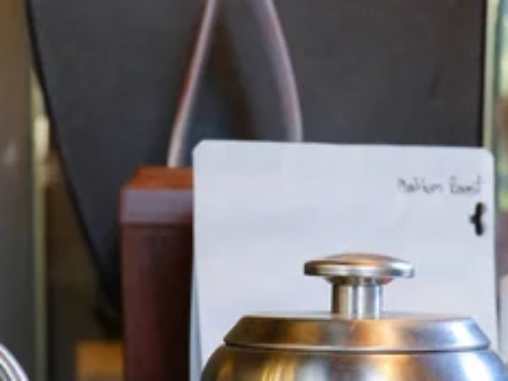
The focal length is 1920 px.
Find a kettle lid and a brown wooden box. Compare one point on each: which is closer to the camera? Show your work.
Kettle lid: pixel (358, 316), depth ≈ 65.1 cm
Brown wooden box: pixel (156, 329), depth ≈ 88.8 cm
Compare the depths: 65.1 < 88.8
Answer: kettle lid
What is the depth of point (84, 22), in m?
1.009
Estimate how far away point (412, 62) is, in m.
1.035
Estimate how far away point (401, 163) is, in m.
0.846
